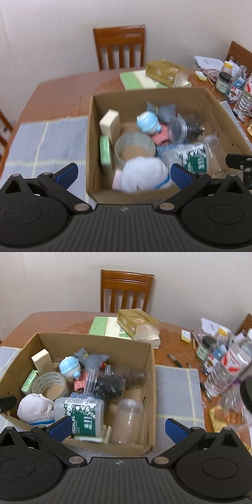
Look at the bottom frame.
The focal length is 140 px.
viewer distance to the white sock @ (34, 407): 20.3 centimetres.
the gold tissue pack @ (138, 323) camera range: 40.1 centimetres.
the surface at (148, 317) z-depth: 42.6 centimetres.
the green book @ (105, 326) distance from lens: 48.0 centimetres.
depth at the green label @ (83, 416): 21.8 centimetres.
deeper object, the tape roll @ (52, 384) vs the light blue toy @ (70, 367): The tape roll.
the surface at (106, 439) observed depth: 23.5 centimetres.
